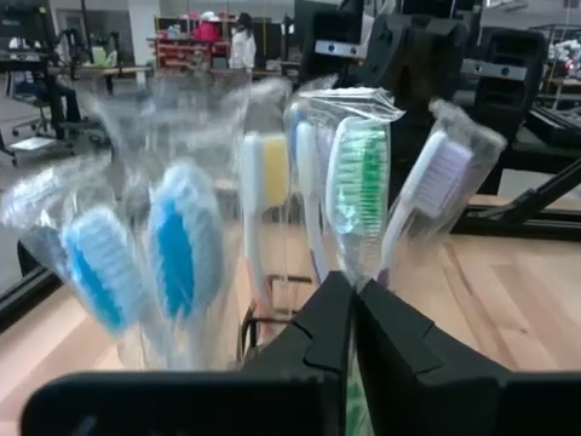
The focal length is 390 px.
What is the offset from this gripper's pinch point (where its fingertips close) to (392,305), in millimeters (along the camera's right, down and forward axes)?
(5, -1, -26)

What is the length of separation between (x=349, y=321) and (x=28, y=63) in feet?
13.062

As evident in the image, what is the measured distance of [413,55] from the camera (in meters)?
0.271

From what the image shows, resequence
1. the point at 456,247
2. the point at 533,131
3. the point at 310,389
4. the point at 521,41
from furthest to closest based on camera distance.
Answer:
the point at 533,131 → the point at 456,247 → the point at 521,41 → the point at 310,389

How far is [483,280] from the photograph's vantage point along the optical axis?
1.372ft

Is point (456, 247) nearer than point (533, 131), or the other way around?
point (456, 247)

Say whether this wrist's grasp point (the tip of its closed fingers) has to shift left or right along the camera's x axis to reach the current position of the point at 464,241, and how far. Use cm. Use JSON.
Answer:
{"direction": "right", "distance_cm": 21.3}

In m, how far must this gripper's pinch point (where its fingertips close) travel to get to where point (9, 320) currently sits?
0.344

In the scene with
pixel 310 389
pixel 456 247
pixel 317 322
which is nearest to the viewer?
pixel 310 389

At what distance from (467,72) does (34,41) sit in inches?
153.20

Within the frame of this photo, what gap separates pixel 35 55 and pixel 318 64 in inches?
149.69

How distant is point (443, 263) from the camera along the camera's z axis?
1.482ft

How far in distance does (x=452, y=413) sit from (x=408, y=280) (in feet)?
1.279

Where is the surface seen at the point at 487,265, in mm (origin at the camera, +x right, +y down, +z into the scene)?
(232, 56, 447)

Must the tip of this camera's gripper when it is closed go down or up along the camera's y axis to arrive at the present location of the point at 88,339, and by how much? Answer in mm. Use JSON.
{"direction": "down", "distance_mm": 79}

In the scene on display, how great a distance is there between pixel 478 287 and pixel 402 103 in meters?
0.228

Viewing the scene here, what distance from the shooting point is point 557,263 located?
456mm

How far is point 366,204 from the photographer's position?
108 mm

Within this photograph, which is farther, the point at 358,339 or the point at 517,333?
the point at 517,333

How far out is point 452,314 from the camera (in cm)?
36.1

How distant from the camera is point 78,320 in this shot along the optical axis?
348mm

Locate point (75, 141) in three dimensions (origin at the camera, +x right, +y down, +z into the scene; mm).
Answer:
(-1933, -694, 3646)

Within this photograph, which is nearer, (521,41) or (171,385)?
(171,385)

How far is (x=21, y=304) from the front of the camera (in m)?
0.349

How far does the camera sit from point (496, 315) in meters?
0.359

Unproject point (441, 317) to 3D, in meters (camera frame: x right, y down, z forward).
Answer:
(0.141, 0.093, 0.357)
